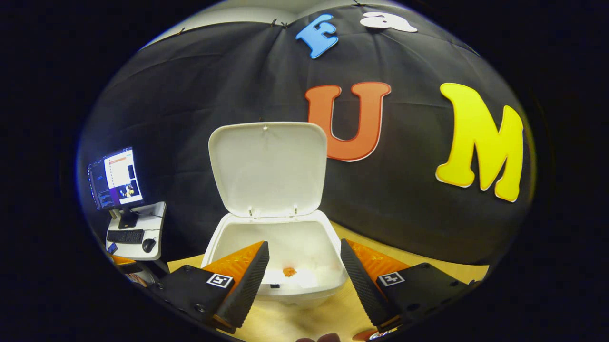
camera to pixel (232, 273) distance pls Depth: 3.1 inches.
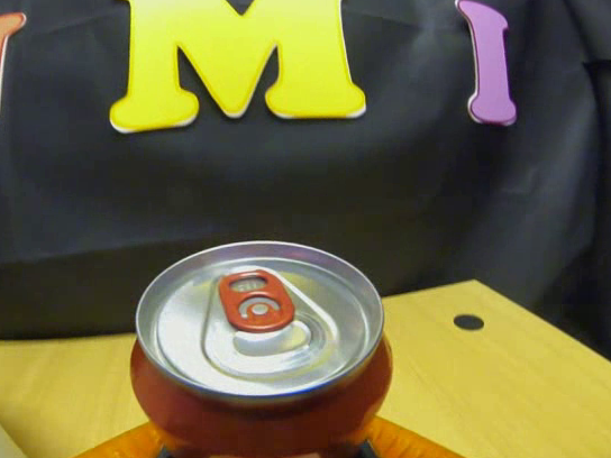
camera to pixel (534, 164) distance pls Depth: 23.9 inches.
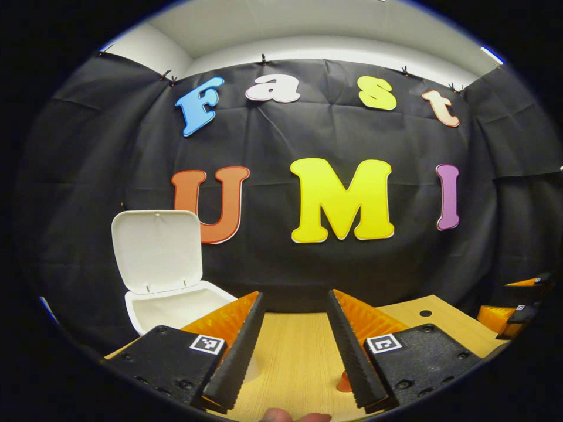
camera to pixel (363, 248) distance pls Depth: 20.8 inches.
